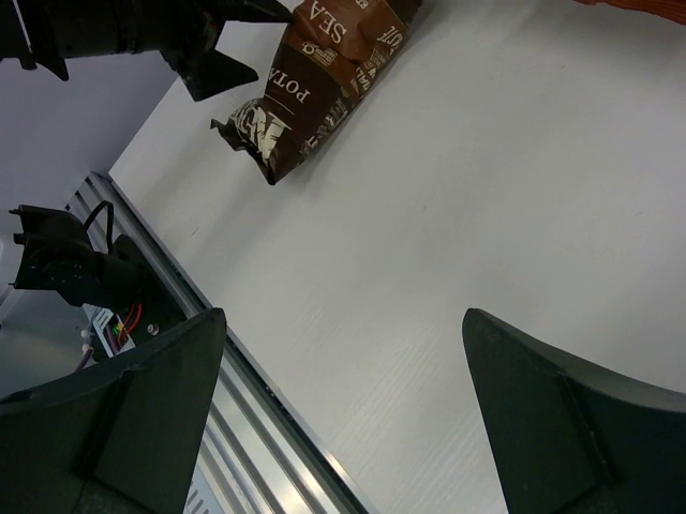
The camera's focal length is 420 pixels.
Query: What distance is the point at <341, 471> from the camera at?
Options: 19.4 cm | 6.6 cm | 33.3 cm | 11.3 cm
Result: 33.3 cm
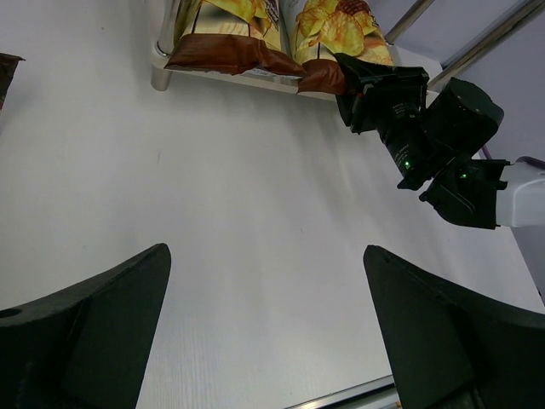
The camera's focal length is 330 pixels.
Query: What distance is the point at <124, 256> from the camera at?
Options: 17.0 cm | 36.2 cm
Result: 36.2 cm
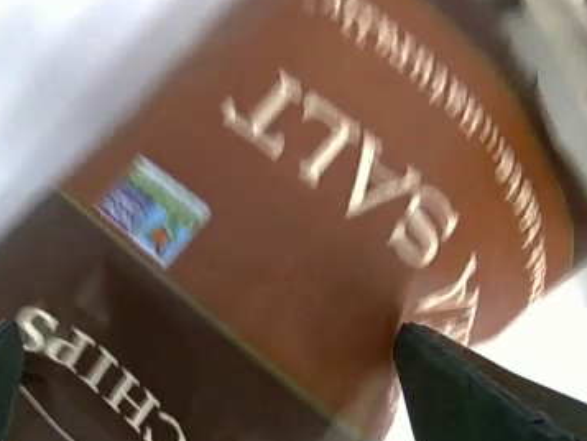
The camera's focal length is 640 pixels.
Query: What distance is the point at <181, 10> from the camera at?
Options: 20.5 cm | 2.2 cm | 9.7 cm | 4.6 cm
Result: 20.5 cm
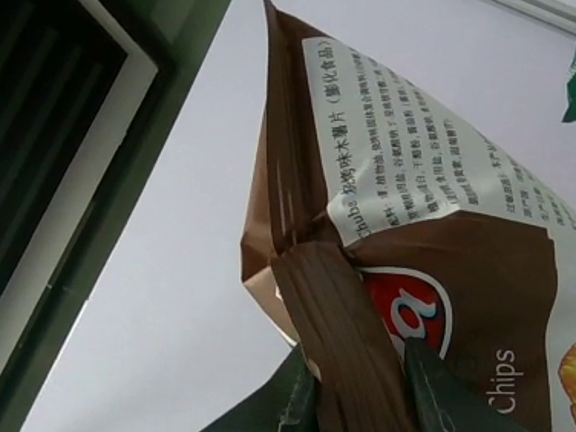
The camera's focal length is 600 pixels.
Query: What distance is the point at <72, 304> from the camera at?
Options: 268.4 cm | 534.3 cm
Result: 268.4 cm
